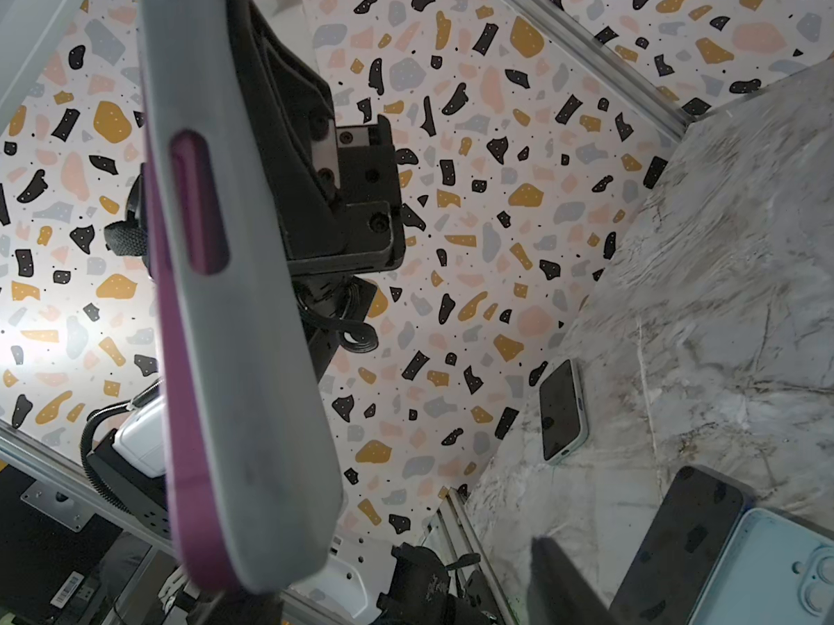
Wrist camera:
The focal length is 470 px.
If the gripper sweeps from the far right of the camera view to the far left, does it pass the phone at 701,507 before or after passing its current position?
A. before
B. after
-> A.
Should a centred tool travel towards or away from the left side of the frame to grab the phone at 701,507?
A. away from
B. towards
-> A.
